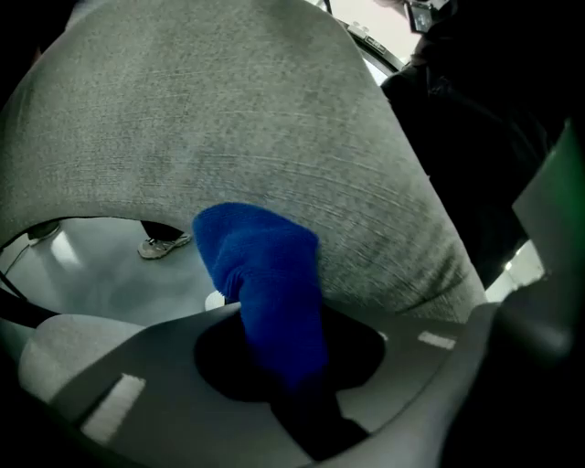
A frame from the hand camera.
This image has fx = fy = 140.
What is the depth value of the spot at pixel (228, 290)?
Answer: Approx. 7.7 cm
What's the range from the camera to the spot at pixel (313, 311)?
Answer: Approx. 6.9 cm
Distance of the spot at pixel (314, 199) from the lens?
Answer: Approx. 7.4 cm
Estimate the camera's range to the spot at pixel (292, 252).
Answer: Approx. 7.8 cm
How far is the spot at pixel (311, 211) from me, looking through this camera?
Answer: Approx. 7.5 cm
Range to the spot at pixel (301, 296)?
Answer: Approx. 6.8 cm
